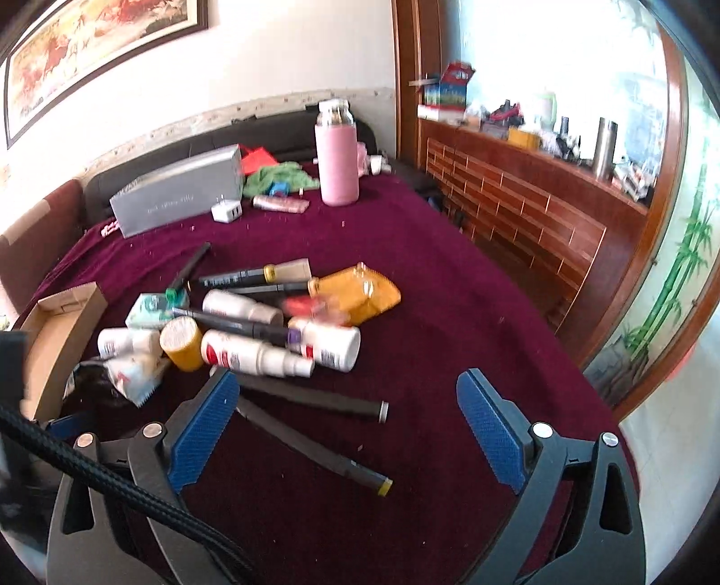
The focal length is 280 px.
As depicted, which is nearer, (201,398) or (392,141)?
(201,398)

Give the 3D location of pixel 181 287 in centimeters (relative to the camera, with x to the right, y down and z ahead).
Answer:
(-18.5, -0.8, 27.3)

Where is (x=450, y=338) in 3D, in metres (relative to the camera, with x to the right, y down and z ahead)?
(0.095, 0.039, 0.236)

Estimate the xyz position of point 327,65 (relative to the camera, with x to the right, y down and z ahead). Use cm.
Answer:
(-10.9, -139.7, 125.8)

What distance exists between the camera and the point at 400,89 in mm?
1242

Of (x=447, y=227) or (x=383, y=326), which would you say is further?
(x=447, y=227)

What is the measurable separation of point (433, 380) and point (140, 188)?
22.87 inches

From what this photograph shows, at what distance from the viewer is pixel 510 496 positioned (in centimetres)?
12.4

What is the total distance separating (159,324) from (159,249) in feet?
0.758

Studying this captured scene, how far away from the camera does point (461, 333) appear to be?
239mm

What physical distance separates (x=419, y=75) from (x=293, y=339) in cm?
145.0

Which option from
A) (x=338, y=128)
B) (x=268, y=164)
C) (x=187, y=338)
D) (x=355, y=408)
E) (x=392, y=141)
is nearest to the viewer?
(x=355, y=408)

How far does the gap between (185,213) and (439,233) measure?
0.469 m

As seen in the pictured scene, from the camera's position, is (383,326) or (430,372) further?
(383,326)

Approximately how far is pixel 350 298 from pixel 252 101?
1650 mm

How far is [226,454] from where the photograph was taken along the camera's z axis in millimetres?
164

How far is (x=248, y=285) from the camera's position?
25.3 cm

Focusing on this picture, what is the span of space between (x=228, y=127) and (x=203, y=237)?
126.9 cm

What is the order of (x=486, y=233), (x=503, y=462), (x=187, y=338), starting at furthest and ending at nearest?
(x=486, y=233) → (x=187, y=338) → (x=503, y=462)

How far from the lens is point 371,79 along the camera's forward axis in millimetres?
1367

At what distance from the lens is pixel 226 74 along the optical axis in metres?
1.128

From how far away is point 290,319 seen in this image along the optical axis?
0.248 meters

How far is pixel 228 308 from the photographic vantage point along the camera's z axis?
23.8 centimetres
